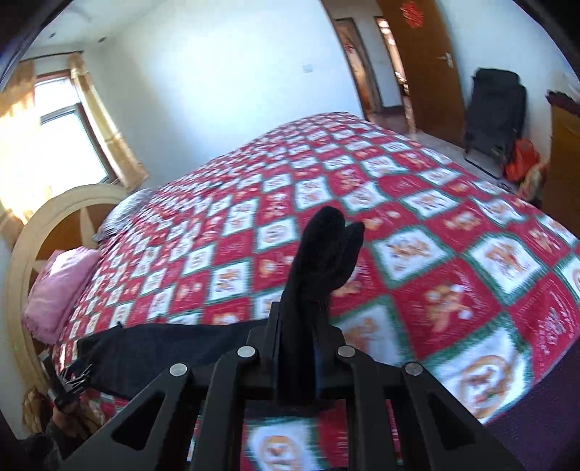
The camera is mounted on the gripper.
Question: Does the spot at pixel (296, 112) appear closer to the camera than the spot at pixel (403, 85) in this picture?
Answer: Yes

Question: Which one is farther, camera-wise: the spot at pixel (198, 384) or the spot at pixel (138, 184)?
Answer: spot at pixel (138, 184)

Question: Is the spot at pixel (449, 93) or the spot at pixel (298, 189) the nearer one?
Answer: spot at pixel (298, 189)

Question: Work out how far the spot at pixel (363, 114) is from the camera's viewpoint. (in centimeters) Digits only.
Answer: 210

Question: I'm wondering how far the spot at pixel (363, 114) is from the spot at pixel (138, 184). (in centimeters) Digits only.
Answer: 247

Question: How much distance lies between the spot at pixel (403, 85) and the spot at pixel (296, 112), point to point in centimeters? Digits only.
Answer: 284

